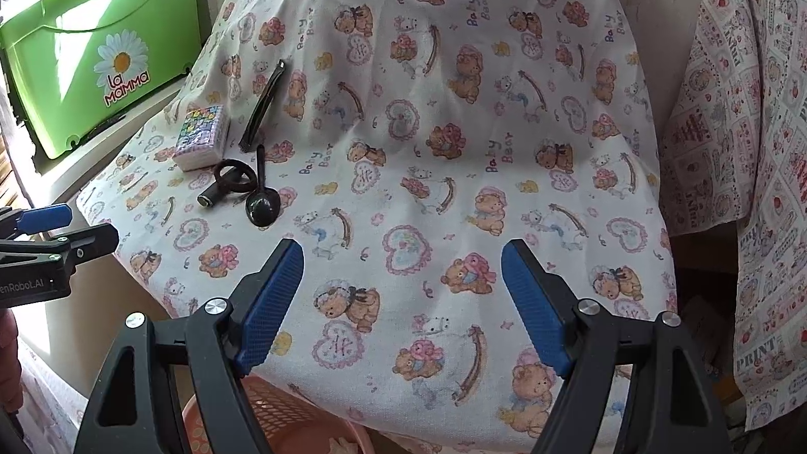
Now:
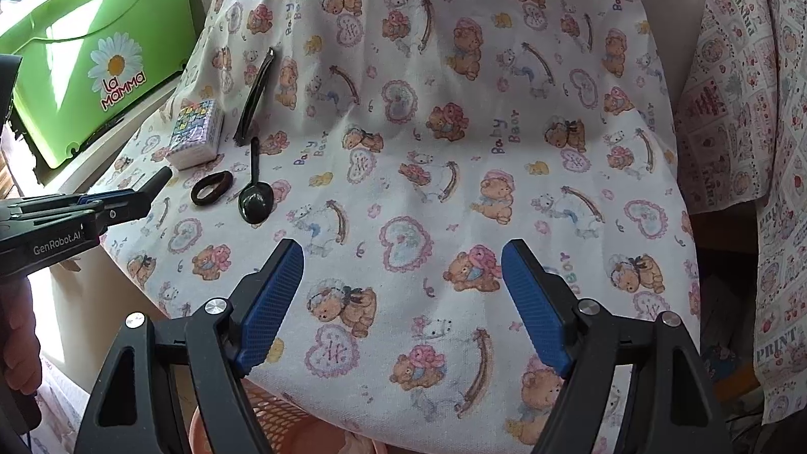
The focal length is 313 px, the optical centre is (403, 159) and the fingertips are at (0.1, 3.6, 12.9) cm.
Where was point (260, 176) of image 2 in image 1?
[266, 182]
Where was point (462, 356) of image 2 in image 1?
[459, 350]
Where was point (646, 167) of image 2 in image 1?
[629, 188]
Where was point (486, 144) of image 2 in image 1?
[481, 163]
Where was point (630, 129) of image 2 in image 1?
[616, 153]
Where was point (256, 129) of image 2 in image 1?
[262, 137]
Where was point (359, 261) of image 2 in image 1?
[363, 264]
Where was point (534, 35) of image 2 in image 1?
[530, 64]
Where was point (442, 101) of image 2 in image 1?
[443, 122]
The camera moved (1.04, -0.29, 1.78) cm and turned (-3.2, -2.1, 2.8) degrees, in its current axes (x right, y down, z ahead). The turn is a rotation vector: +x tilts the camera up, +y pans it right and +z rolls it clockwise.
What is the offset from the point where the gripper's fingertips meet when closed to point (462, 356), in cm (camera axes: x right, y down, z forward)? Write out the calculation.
Match in image 1: (459, 350)
Lens distortion: large, but it has little effect on this depth
With the camera's turn undone = (459, 350) rotated by (3.2, 2.1, -2.8) degrees = (478, 325)
Parallax in y = 325 − 356 = -31 px
Pixels from centre = 325 − 159 = 166 px
Depth = (focal length × move down − pixels from centre × move ahead) ÷ parallax = (313 × (-0.29) − 166 × 1.78) ÷ (-31) = (-90.77 − 295.48) ÷ (-31) = -386.25 ÷ (-31) = 12.5 cm
Right of the camera ≈ 2.8 cm
Down from the camera ≈ 9.3 cm
Offset = (right, down, depth) − fingertips = (2.8, 9.3, 12.5) − (0.1, 3.6, 12.9) = (2.7, 5.7, -0.4) cm
Between the fingers? no
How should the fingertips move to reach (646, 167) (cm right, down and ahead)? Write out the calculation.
Match in image 1: (629, 188)
Lens distortion: too large to triangulate
Estimated depth ≈ 19.0 cm
Right of the camera ≈ 19.0 cm
Down from the camera ≈ 0.6 cm
Offset = (right, down, depth) − fingertips = (19.0, 0.6, 19.0) − (0.1, 3.6, 12.9) = (18.9, -3.0, 6.1) cm
Between the fingers? no
